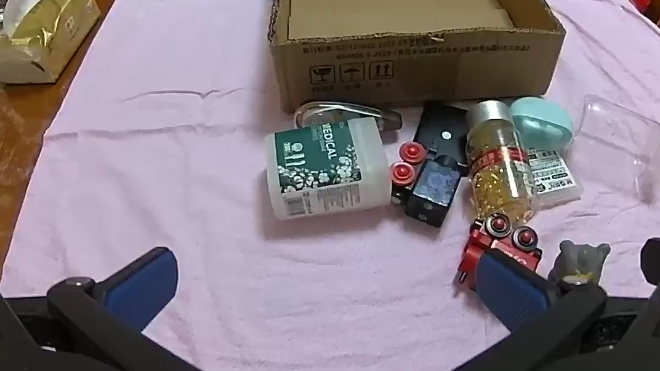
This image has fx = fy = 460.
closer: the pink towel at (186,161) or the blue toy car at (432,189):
blue toy car
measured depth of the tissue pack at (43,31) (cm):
42.3
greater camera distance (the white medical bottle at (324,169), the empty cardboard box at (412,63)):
empty cardboard box
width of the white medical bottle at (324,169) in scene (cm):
8.1
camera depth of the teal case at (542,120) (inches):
13.4
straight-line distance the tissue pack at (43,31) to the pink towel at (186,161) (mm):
245
